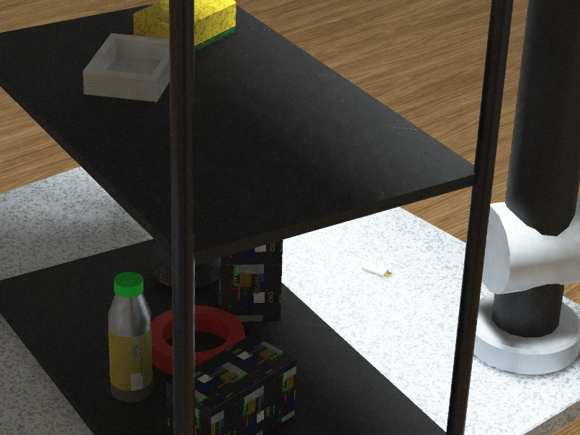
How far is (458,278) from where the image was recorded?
182.3 cm

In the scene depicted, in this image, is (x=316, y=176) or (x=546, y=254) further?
(x=546, y=254)

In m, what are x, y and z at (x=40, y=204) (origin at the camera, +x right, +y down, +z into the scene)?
(-0.331, -0.018, 1.952)

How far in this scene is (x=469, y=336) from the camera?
4.753ft

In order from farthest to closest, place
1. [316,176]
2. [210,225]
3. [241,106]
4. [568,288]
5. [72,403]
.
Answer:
[568,288], [72,403], [241,106], [316,176], [210,225]

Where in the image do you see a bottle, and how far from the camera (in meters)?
[130, 340], 1.524 meters

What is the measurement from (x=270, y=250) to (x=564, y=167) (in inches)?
13.47

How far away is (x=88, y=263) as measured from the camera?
1.803m

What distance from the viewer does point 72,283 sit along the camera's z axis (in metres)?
1.762

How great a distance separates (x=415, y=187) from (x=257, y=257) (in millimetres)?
364

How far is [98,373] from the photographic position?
1607 millimetres

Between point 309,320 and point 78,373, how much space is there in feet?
0.917

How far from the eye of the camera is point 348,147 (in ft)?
4.599

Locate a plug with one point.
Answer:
(375, 270)

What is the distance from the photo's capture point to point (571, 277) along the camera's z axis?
1.615 metres

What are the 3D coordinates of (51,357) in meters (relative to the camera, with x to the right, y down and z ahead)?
(-0.265, 0.156, 1.629)

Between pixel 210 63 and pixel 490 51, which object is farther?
pixel 210 63

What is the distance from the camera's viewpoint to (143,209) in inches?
50.61

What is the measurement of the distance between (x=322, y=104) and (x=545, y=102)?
23.1 centimetres
